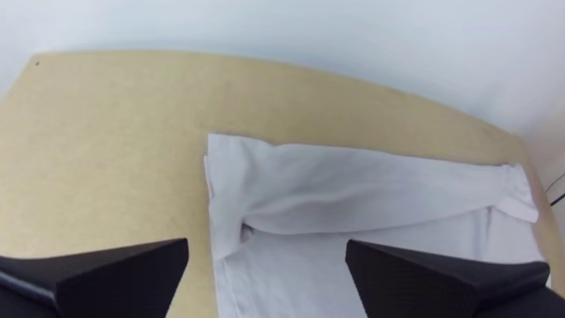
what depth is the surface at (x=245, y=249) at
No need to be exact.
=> 8 inches
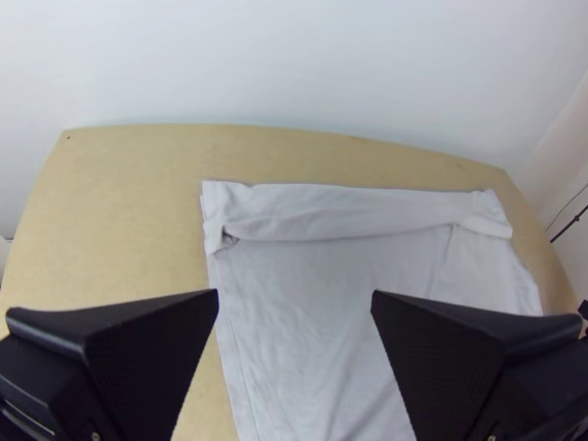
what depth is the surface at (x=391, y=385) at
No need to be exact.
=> 11 inches
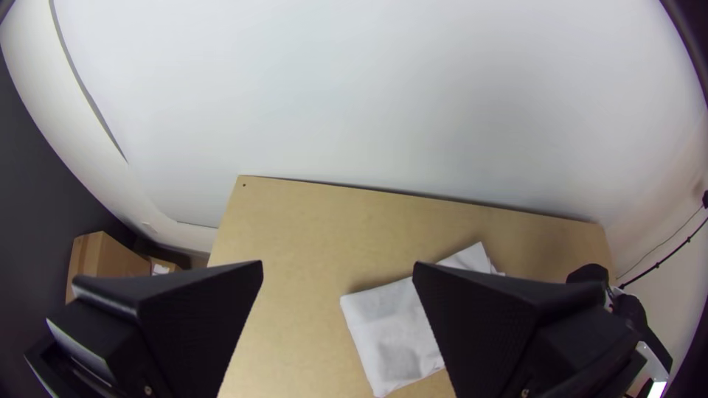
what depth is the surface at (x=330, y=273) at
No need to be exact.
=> 18 inches
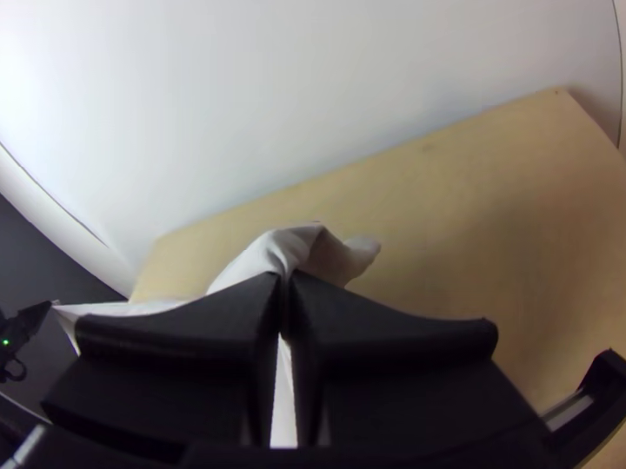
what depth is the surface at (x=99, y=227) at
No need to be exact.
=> 39 inches
